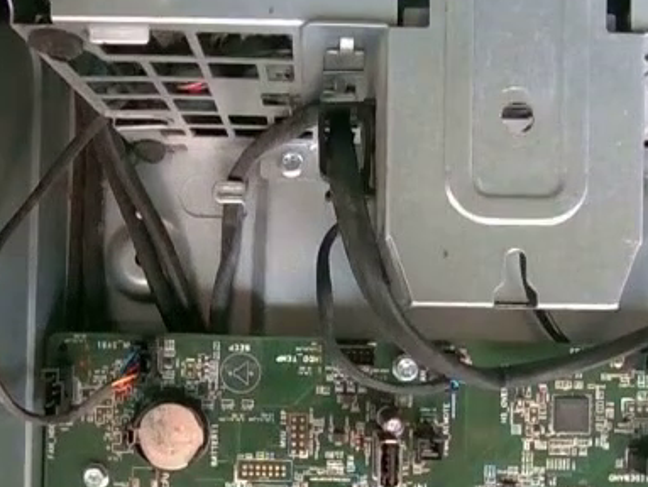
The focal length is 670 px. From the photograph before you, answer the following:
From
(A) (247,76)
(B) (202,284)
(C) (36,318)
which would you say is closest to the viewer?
(A) (247,76)

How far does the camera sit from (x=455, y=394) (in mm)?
204

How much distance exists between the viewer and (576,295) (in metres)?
0.126

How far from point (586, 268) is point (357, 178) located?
4.8cm

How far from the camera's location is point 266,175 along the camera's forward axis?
223 mm

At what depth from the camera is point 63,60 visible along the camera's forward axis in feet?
0.488

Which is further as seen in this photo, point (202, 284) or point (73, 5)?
point (202, 284)

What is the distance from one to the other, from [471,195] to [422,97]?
2.1cm

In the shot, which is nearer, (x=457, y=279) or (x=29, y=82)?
(x=457, y=279)

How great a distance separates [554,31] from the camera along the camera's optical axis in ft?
0.429

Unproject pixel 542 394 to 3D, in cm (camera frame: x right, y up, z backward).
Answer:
(6.7, -4.7, -20.5)

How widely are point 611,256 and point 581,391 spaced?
0.093m

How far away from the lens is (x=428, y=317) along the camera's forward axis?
0.707 feet

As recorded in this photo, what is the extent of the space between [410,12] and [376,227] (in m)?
0.042

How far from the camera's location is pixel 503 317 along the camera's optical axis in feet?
0.715

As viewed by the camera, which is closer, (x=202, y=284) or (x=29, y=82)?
(x=29, y=82)

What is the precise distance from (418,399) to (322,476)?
0.038 metres

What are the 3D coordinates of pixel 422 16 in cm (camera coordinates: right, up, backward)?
(1.9, 4.4, -13.4)

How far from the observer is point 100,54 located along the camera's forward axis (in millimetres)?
150

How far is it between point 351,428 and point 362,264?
0.083 metres

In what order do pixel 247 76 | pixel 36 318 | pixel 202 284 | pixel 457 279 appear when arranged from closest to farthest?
1. pixel 457 279
2. pixel 247 76
3. pixel 36 318
4. pixel 202 284

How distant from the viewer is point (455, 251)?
126mm

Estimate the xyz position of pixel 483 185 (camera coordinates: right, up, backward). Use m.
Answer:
(0.030, 0.011, -0.127)
